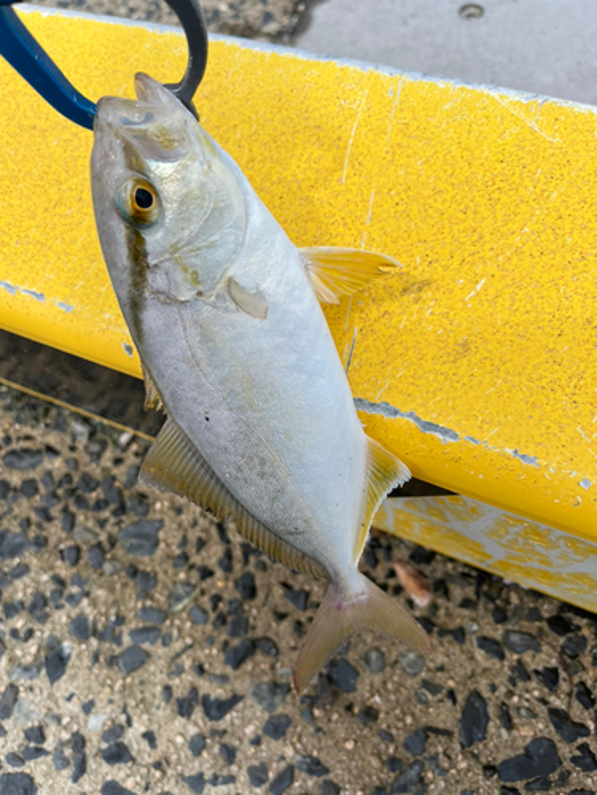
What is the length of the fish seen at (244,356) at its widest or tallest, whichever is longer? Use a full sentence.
The true length of the fish seen at (244,356), not its pixel size, is 8.4 inches.
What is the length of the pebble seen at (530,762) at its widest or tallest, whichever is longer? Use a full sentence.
The true length of the pebble seen at (530,762), not its pixel size, is 1.2 inches.
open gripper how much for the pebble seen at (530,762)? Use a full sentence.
Side to side, the width of the pebble seen at (530,762) is about 0.6 inches.
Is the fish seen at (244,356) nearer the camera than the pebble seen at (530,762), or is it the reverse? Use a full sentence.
Looking at the fish seen at (244,356) and the pebble seen at (530,762), the camera sits closer to the fish.
